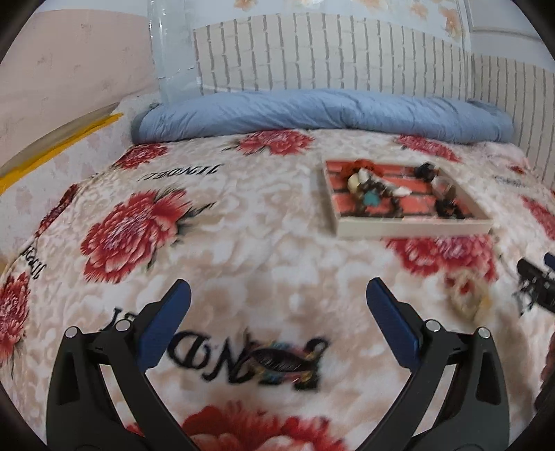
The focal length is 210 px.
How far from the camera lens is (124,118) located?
0.71m

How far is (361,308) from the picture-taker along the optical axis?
21.0 centimetres

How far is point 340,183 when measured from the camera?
0.42 meters

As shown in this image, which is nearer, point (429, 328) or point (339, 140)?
point (429, 328)

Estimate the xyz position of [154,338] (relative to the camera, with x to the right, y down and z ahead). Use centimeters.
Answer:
(-4.9, 4.7, 6.6)

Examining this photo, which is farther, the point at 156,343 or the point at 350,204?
the point at 350,204

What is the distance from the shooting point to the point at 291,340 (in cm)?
18.9

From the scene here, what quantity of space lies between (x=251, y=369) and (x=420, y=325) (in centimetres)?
16.3

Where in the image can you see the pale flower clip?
(468,298)

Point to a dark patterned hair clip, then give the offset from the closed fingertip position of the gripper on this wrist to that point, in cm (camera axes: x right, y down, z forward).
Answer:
(283,361), offset (0.5, 8.8, 2.8)

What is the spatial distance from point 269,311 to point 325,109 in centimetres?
75.4

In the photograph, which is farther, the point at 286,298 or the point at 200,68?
the point at 200,68

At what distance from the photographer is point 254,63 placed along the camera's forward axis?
950mm

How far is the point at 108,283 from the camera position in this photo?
0.795 feet

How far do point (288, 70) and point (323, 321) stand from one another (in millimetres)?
1211

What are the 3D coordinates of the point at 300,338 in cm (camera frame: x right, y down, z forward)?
(2.3, 11.7, 19.0)

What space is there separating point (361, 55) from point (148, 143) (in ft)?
4.00

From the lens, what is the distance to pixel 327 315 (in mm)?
208

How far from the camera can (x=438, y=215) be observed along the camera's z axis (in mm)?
318
